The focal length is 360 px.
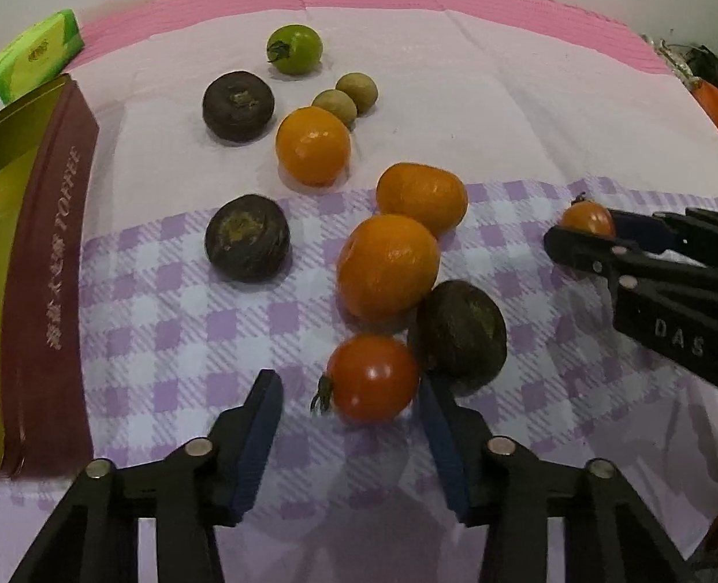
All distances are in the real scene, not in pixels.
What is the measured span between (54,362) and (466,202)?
0.183 metres

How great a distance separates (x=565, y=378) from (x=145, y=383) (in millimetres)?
179

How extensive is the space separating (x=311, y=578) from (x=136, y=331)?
12.1 centimetres

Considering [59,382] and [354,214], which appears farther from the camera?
[354,214]

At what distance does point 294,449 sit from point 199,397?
1.61 inches

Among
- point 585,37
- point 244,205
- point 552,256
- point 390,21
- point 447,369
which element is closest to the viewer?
point 447,369

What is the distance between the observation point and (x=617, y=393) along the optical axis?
0.135 m

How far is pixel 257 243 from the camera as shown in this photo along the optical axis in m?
0.128

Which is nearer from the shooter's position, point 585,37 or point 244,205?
point 244,205

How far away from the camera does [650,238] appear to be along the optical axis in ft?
0.438

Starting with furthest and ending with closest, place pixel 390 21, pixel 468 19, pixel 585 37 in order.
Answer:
pixel 585 37, pixel 468 19, pixel 390 21

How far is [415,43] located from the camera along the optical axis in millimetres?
237

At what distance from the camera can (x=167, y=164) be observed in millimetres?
166

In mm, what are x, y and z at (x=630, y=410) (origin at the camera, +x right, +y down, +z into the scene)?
(135, 59, 132)

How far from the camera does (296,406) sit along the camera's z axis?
12.5 cm

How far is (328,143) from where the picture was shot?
14.5 cm

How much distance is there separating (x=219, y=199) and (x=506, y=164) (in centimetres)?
15.8

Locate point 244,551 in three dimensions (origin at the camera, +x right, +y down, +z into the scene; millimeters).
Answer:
(-41, 95, 100)

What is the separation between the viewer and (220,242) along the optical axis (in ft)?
0.422

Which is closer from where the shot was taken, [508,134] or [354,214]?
[354,214]

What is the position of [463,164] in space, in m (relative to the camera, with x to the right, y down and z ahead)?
(0.057, -0.069, 0.180)

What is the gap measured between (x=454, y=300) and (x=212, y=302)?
9.5 centimetres

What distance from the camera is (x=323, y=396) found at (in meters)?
0.110
